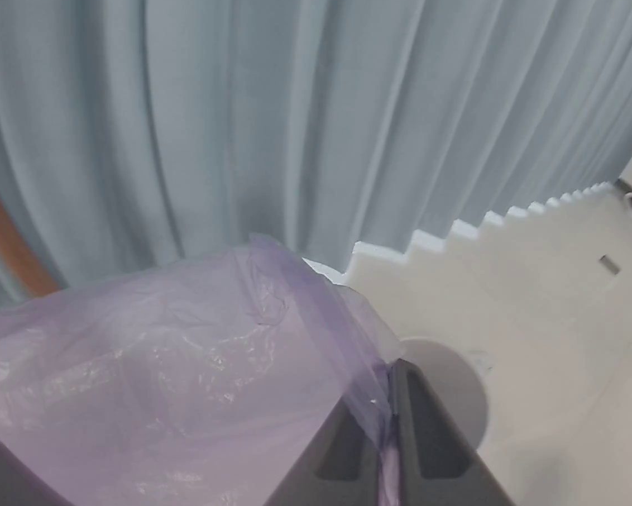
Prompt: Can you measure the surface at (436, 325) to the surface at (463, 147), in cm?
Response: 50.5 cm

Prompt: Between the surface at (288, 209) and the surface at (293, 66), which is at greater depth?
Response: The surface at (288, 209)

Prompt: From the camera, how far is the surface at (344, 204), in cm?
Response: 65.3 cm

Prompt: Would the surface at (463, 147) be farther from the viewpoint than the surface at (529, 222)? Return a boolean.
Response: False

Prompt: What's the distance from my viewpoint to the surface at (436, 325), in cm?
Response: 75.0 cm

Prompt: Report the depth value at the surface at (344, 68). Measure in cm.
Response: 44.9 cm

